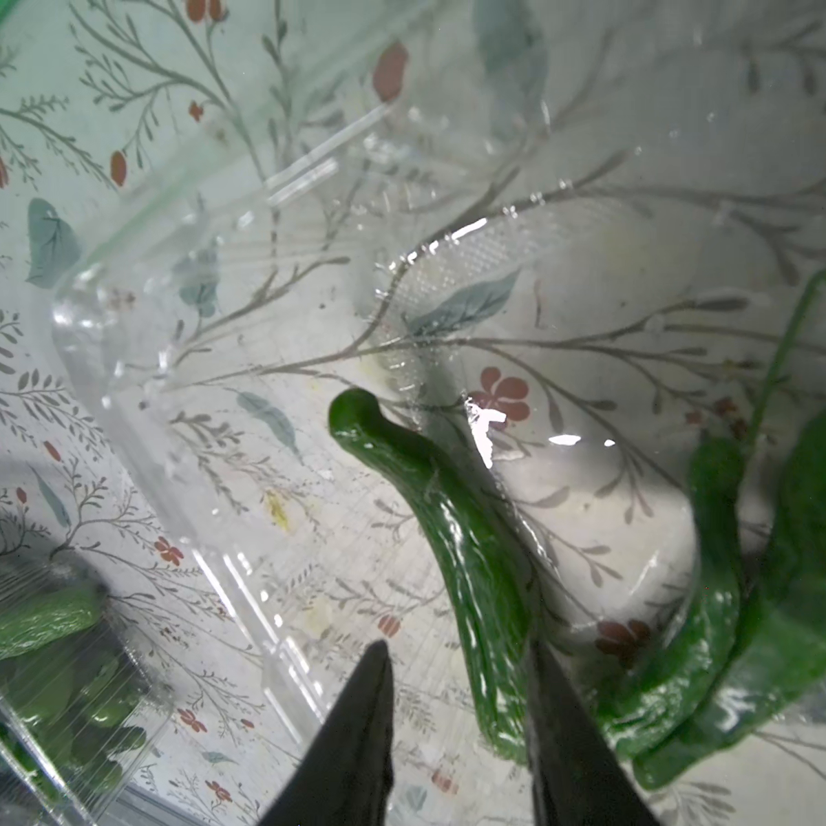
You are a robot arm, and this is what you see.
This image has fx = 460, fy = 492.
<question>How far am I from the container located at x=526, y=210, measured at the fingertips? Reply in plain English.</question>
<answer>8.9cm, roughly.</answer>
<question>Needed: the hand-frame displacement taking the fingertips to the pepper located at x=476, y=546. Reply in plain English.</question>
<answer>Estimate: 0.3cm right, 0.9cm up and 2.4cm forward.</answer>
